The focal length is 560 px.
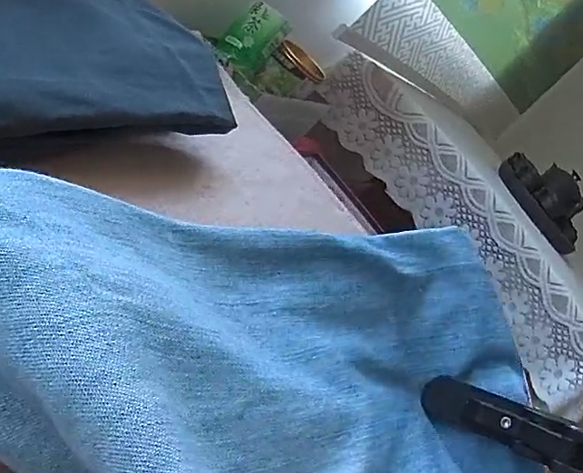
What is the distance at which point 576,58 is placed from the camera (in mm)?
1793

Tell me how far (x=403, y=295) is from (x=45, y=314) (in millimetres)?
182

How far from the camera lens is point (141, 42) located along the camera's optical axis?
342mm

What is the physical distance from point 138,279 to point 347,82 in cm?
88.2

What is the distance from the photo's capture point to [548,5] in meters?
1.239

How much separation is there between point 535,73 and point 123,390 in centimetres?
186.4

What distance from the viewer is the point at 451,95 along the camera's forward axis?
4.391ft

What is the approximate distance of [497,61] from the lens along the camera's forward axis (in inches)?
52.74

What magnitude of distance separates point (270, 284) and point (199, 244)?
0.034 m

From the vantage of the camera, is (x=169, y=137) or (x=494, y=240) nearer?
(x=169, y=137)

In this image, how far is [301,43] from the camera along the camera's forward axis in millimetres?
827

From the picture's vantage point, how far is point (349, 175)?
0.992 m

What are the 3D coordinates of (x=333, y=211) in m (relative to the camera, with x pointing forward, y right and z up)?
(0.477, 0.036, 0.022)

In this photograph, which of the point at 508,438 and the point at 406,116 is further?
the point at 406,116

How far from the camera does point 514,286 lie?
85.1 centimetres

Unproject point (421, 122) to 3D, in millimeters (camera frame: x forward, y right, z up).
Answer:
(914, 219, 196)

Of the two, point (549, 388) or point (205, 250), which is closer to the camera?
point (205, 250)

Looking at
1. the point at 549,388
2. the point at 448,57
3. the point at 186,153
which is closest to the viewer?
the point at 186,153

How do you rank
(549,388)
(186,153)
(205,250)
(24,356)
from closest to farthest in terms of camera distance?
(24,356), (205,250), (186,153), (549,388)

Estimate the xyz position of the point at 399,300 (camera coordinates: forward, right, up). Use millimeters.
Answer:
(253, 50, -28)

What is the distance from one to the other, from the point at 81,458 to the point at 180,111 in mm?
251

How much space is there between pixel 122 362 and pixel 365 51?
0.877 m

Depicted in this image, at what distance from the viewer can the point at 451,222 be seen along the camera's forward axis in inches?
35.53
